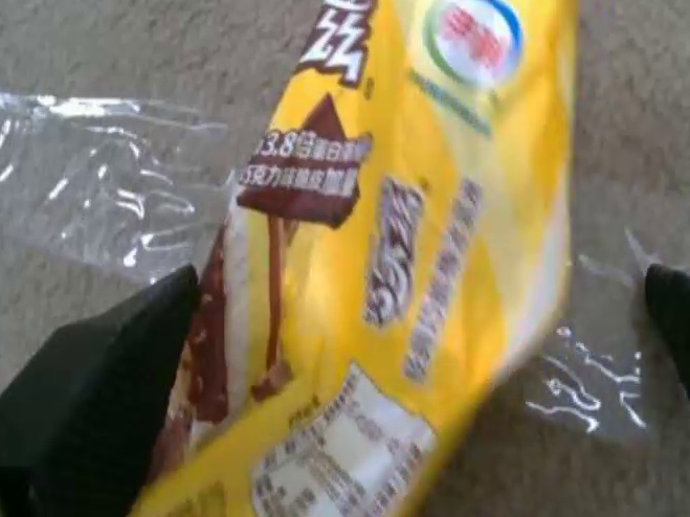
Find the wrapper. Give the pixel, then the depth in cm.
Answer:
(426, 214), 10.8 cm

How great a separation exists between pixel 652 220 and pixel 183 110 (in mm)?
128

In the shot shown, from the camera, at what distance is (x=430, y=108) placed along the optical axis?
0.114 m

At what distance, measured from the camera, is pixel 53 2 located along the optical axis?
0.179 metres

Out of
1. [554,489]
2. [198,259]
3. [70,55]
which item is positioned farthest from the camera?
[70,55]

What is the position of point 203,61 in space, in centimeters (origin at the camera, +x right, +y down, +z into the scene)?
(-4.2, -4.4, 15.6)

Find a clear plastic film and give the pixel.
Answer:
(61, 171)

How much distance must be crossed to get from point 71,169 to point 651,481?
0.551 feet

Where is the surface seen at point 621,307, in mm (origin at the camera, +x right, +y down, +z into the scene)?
(65, 9, 115)

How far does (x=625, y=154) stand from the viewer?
122 millimetres

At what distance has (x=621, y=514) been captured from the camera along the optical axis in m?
0.105

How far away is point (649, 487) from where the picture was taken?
0.346ft

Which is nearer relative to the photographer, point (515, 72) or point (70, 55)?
point (515, 72)

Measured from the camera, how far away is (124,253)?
15.0 centimetres

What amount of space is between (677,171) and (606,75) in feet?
0.083

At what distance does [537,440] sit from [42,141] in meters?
0.158

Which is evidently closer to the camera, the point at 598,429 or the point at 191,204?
the point at 598,429

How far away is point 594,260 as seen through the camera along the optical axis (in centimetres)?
11.9

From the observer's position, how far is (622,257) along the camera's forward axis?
11.7 cm
